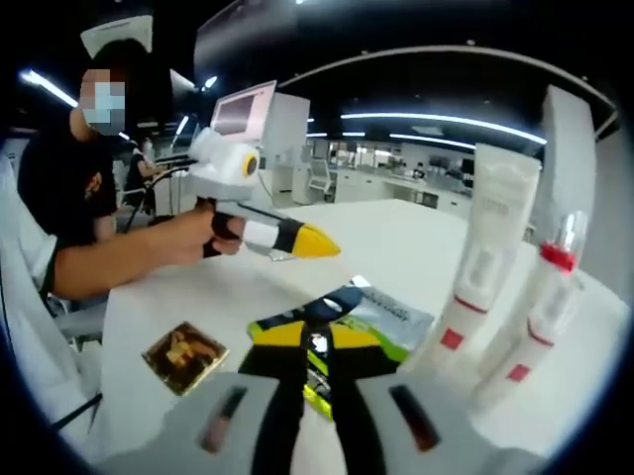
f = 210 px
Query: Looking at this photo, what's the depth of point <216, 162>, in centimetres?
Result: 18.7 centimetres.
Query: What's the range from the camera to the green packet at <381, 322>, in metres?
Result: 0.201 metres.
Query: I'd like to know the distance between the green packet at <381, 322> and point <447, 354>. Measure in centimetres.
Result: 9.5 centimetres.
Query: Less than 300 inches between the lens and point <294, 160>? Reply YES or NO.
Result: YES.
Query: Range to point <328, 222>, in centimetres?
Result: 52.3 centimetres.
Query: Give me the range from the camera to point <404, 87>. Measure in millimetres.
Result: 2967 millimetres.
